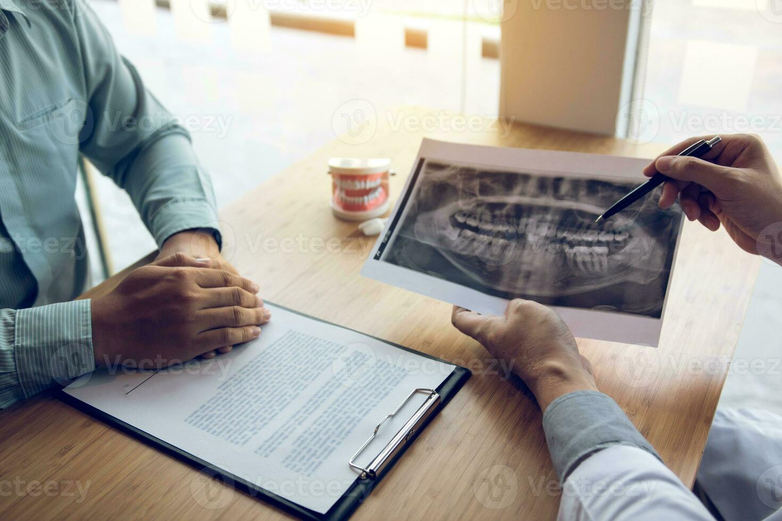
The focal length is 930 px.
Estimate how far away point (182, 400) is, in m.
0.793
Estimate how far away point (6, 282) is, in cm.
98.6
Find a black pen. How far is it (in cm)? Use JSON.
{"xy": [658, 178], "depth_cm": 87.8}
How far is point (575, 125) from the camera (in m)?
1.263
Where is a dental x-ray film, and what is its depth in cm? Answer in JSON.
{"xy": [532, 238], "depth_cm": 89.9}
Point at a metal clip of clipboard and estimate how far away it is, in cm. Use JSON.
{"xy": [398, 436], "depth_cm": 74.2}
